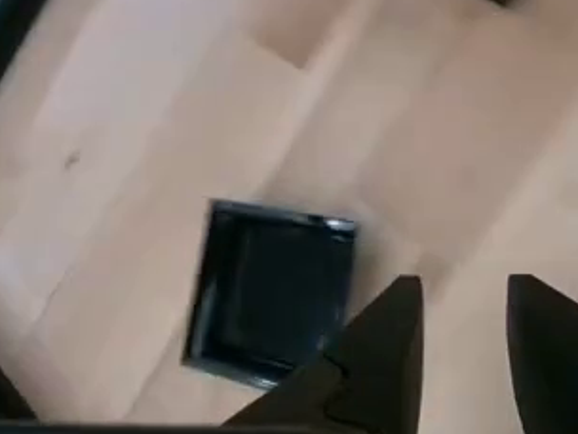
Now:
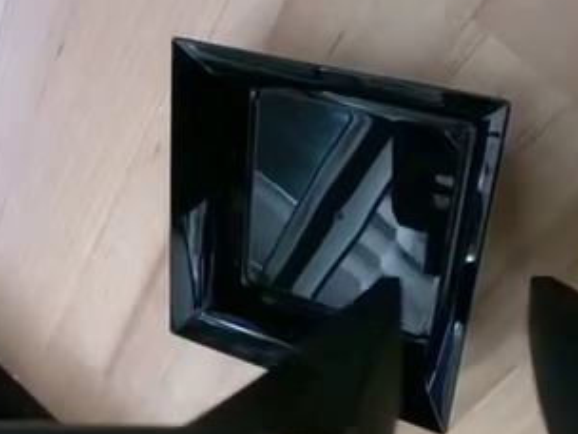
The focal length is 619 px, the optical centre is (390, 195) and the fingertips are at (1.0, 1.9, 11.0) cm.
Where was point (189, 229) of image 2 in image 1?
[203, 293]
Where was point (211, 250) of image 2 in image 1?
[214, 313]
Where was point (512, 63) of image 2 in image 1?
[370, 213]
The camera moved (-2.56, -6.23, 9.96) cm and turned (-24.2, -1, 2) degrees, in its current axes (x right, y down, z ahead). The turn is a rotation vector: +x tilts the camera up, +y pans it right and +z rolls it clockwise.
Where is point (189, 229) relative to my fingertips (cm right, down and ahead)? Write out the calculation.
Same point in image 1: (203, 293)
Lens distortion: small
Without the rotation = (203, 293) rotated by (24.2, 1, -2) degrees = (210, 34)
Disparity in y = 34 - 229 = -195 px
Pixels from centre = 34 - 195 = -161 px
Depth = (focal length × move down - pixels from centre × move ahead) / disparity = (619 × (-6.23) - (-161) × 9.96) / (-195) = (-3856.37 - (-1603.56)) / (-195) = -2252.81 / (-195) = 11.6 cm
Right of the camera = (x - centre x) × depth / focal length = (189 - 390) × 11.6 / 619 = -3.8 cm
Down from the camera = (y - centre y) × depth / focal length = (229 - 195) × 11.6 / 619 = 0.6 cm
Offset = (right, down, depth) - fingertips = (-3.8, 0.6, 11.6) - (1.0, 1.9, 11.0) = (-4.8, -1.3, 0.6) cm
Is that point where the fingertips would close? maybe
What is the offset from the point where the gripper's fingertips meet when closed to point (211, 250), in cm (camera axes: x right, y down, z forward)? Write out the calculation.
Same point in image 1: (214, 313)
Lens distortion: small
Without the rotation = (214, 313) rotated by (24.2, 1, -2) degrees = (224, 54)
Disparity in y = 54 - 250 = -196 px
Pixels from centre = 54 - 195 = -141 px
Depth = (focal length × move down - pixels from centre × move ahead) / disparity = (619 × (-6.23) - (-141) × 9.96) / (-196) = (-3856.37 - (-1404.36)) / (-196) = -2452.01 / (-196) = 12.5 cm
Right of the camera = (x - centre x) × depth / focal length = (211 - 390) × 12.5 / 619 = -3.6 cm
Down from the camera = (y - centre y) × depth / focal length = (250 - 195) × 12.5 / 619 = 1.1 cm
Offset = (right, down, depth) - fingertips = (-3.6, 1.1, 12.5) - (1.0, 1.9, 11.0) = (-4.6, -0.8, 1.5) cm
Is that point where the fingertips would close? no
